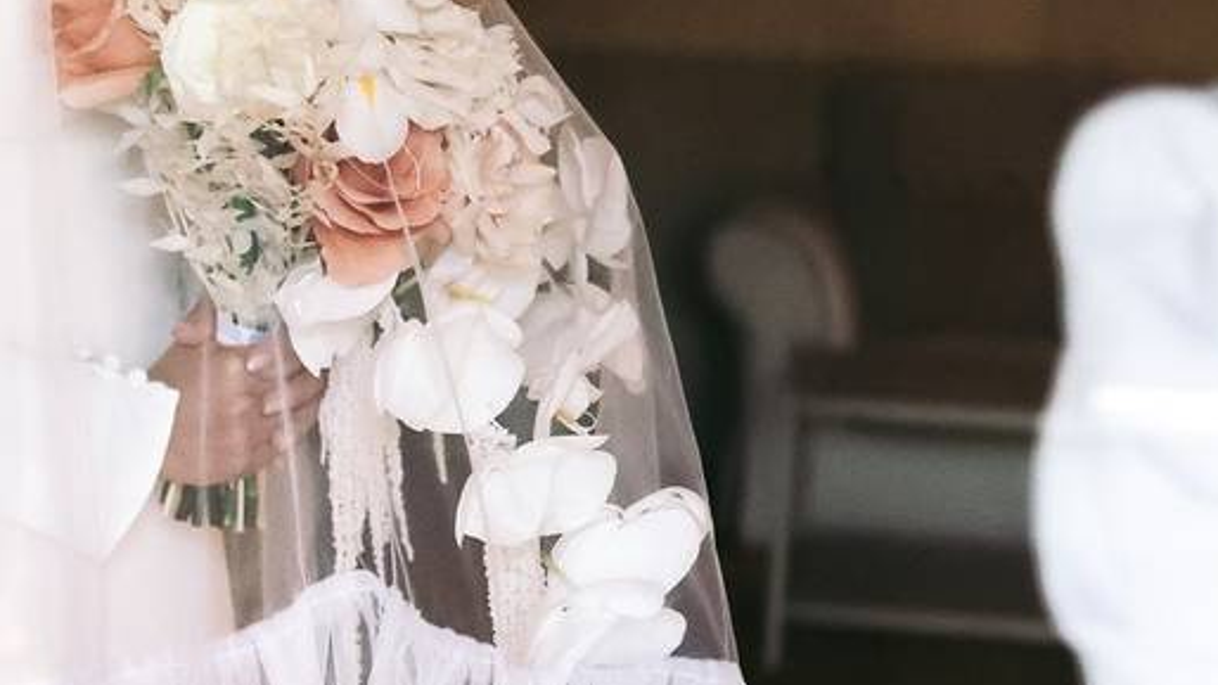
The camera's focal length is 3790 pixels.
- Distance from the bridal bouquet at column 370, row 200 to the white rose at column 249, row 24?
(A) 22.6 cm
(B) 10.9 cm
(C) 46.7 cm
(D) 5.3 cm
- (B) 10.9 cm
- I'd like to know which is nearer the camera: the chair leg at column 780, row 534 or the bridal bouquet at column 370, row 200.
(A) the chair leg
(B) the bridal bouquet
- (B) the bridal bouquet
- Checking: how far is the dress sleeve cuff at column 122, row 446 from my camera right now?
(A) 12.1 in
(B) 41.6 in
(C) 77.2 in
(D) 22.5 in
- (C) 77.2 in
